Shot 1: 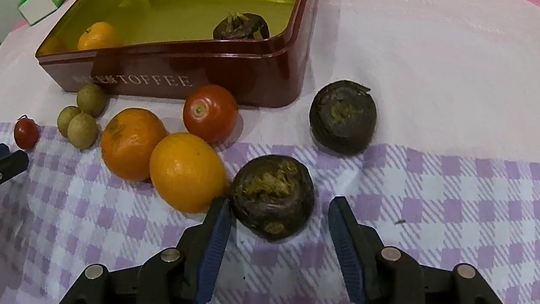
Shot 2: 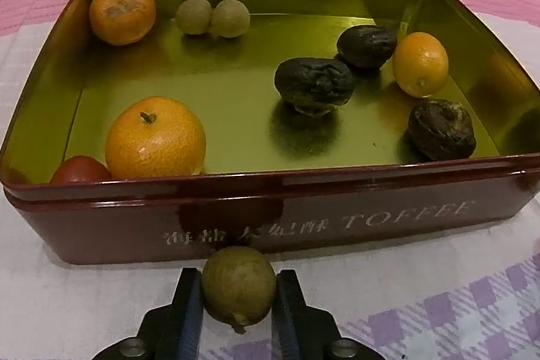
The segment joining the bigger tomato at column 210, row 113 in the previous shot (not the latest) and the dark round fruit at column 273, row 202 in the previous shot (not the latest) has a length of 5 centimeters.
